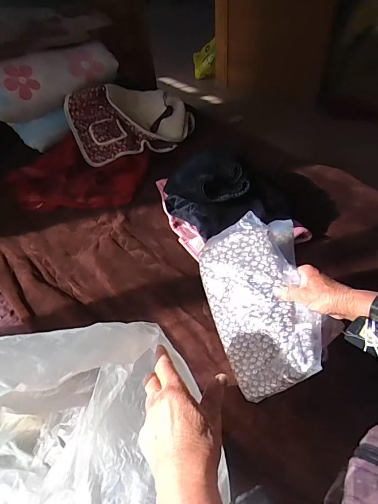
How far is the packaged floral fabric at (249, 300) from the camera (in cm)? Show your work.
Edges: (237, 221), (291, 387)
True size ≈ 30.2 cm
Size in the image = sqrt((291 - 237)^2 + (387 - 221)^2) = 175 px
Focal length ≈ 350 px
Depth = focal length * true size / size in the image = 350 * 30.2 / 175 = 60.4 cm
